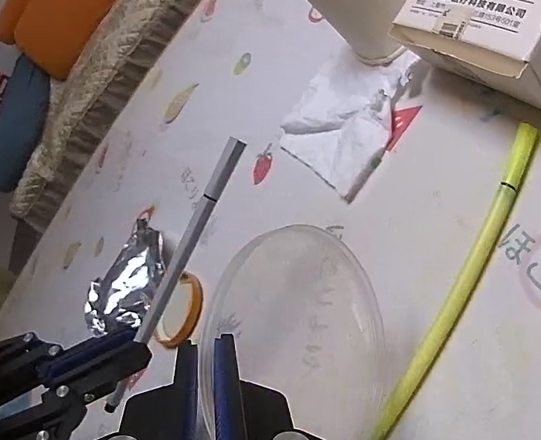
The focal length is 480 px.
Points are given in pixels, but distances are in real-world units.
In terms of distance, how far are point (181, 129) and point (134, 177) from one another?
0.10 m

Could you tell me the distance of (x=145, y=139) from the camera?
58.7 cm

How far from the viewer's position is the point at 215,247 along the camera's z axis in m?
0.36

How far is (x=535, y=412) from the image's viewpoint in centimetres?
15.1

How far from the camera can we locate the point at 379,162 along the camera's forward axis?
0.873 feet

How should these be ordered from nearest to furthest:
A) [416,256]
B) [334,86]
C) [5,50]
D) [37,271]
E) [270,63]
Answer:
[416,256], [334,86], [270,63], [37,271], [5,50]

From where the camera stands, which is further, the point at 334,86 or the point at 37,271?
the point at 37,271

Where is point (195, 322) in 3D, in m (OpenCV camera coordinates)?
(-0.055, 0.076, 0.343)

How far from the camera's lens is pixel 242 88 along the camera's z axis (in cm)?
43.3

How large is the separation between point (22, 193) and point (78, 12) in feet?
2.45

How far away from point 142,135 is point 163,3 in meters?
0.70

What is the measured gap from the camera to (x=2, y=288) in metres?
3.10

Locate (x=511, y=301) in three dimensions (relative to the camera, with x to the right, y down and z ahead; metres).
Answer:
(0.101, 0.033, 0.178)

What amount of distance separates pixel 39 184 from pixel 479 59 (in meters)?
1.52

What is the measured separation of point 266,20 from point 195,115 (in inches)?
4.90

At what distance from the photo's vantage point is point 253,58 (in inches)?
17.31

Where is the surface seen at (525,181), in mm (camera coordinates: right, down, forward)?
(116, -18, 192)

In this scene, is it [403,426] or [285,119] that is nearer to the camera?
[403,426]

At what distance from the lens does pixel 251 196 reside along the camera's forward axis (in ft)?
1.16

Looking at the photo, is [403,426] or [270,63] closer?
[403,426]

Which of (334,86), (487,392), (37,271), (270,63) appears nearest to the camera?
(487,392)

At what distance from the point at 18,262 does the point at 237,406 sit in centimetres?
359.9

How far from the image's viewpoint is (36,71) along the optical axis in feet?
5.88
